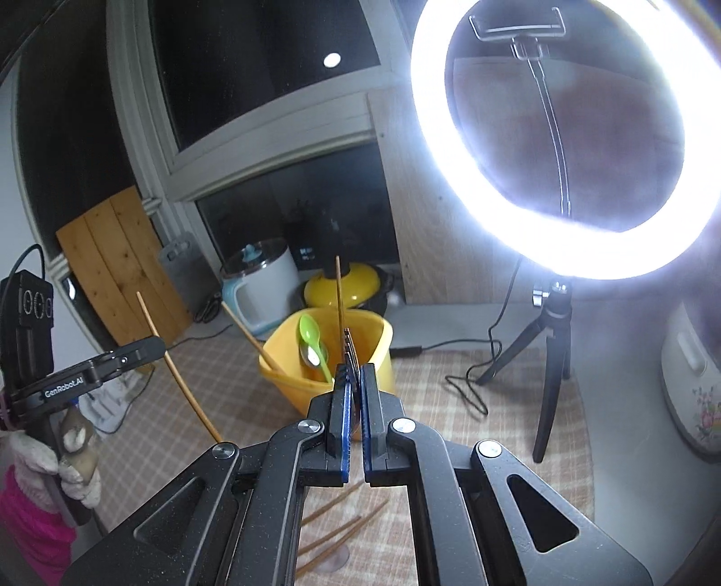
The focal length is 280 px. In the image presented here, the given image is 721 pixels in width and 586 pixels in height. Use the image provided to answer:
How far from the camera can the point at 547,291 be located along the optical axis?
0.209 metres

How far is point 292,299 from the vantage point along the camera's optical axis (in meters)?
0.600

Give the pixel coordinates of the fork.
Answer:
[349,345]

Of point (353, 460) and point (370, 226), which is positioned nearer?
point (353, 460)

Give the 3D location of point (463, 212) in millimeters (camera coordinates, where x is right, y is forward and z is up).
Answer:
(181, 429, 147)

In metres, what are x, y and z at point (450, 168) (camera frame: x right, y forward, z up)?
(0.085, 0.219, 0.118)

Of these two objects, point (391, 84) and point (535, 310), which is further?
point (535, 310)

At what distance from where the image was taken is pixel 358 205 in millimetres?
597

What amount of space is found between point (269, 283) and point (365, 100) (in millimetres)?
402

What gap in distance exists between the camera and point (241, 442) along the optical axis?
364mm

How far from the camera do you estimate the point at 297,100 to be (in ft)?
1.403

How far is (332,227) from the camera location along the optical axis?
651mm

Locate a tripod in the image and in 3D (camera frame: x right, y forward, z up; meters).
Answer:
[552,360], at (0.191, 0.216, -0.059)

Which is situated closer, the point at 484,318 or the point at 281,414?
the point at 281,414

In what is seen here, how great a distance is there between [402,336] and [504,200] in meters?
0.327

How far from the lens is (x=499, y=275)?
460 mm

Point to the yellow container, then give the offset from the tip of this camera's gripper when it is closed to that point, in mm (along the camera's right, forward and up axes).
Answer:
(288,383), offset (-70, 140, -49)

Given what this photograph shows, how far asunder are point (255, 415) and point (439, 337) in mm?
336

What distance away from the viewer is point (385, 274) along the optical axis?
518 mm

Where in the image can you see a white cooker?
(689, 396)

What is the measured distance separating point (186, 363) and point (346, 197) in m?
0.543
